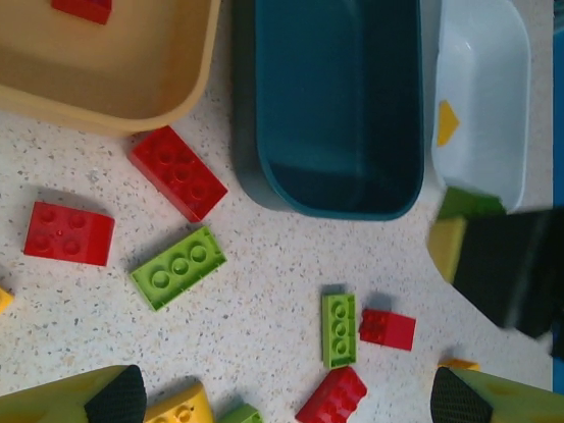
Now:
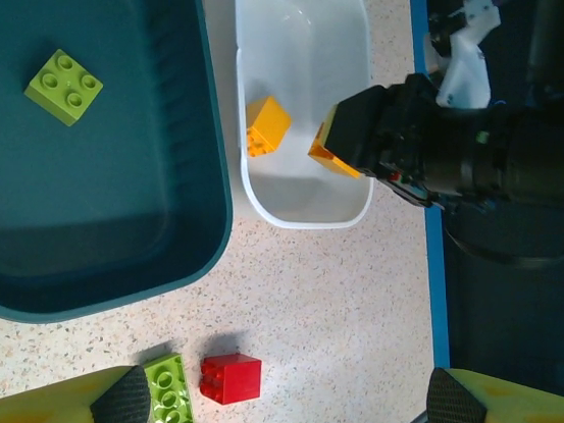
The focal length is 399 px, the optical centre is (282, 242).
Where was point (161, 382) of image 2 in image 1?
[338, 314]
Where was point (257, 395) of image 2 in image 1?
[409, 349]
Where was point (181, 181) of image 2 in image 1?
[373, 154]
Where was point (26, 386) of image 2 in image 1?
[249, 282]
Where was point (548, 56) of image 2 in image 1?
moved
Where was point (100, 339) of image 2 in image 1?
[299, 264]
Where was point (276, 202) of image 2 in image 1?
[433, 194]
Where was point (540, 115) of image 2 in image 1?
out of view
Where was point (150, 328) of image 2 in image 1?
[332, 268]
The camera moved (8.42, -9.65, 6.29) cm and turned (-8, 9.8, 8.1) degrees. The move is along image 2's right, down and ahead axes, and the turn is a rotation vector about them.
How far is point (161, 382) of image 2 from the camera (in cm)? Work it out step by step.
Match in image 1: (338, 314)
Lens distortion: small
Without the rotation = (338, 314) rotated by (8, -9.8, -8.1) degrees = (275, 254)
Shift in y = 254 - 382 = -128 px
Pixels from centre = 254 - 242 = 12 px
Depth = (focal length · move down - pixels from centre · move ahead) / shift = (399 · (-9.65) - 12 · 6.29) / (-128) = (-3850.35 - 75.48) / (-128) = -3925.83 / (-128) = 30.7 cm
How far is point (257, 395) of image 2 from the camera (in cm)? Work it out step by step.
Match in image 1: (409, 349)
Lens distortion: small
Without the rotation = (409, 349) rotated by (8, -9.8, -8.1) degrees = (344, 275)
Shift in y = 275 - 395 = -120 px
Pixels from centre = 275 - 242 = 33 px
Depth = (focal length · move down - pixels from centre · move ahead) / shift = (399 · (-9.65) - 33 · 6.29) / (-120) = (-3850.35 - 207.57) / (-120) = -4057.92 / (-120) = 33.8 cm
